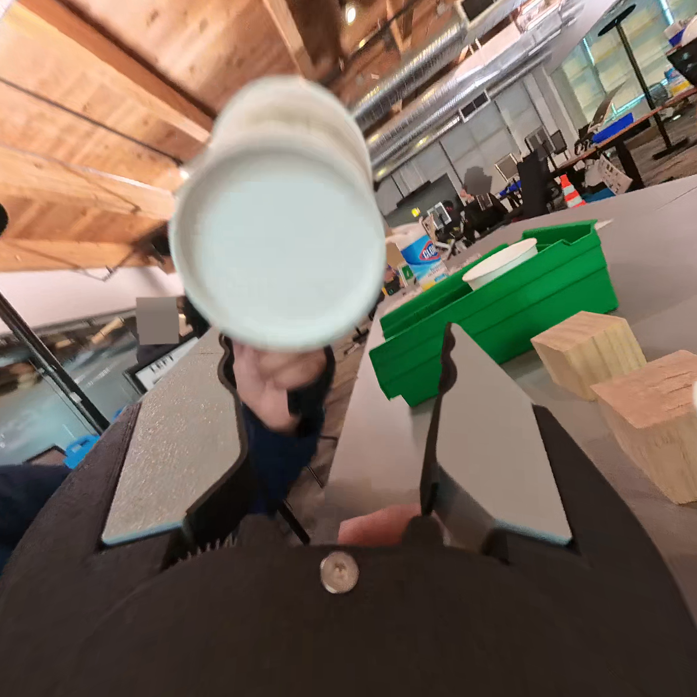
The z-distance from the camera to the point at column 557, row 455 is 75mm.
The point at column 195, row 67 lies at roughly 3040mm from the camera.
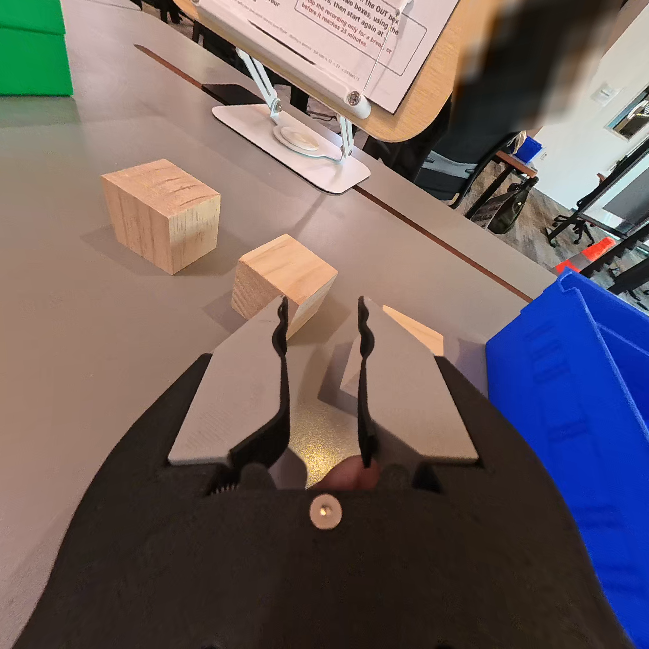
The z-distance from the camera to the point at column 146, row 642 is 36mm.
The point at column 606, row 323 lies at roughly 249mm from the camera.
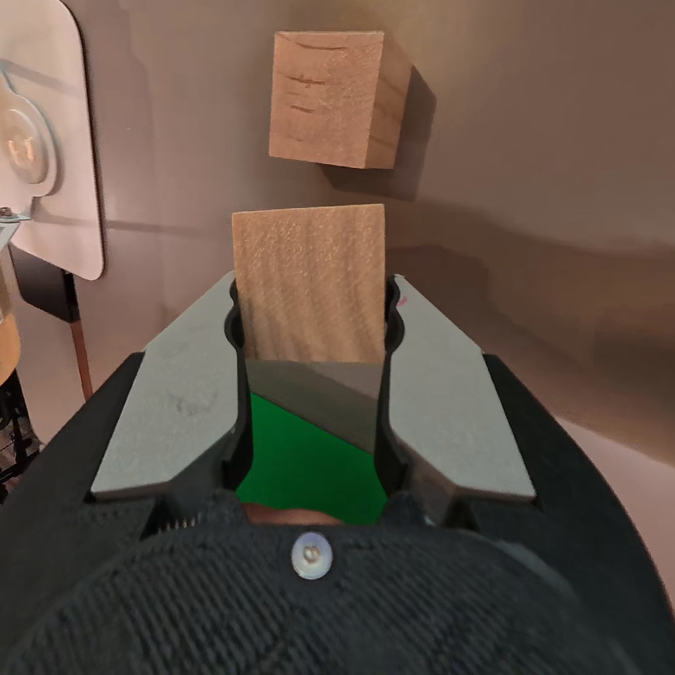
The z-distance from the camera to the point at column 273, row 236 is 113mm.
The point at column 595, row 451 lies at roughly 219mm from the camera.
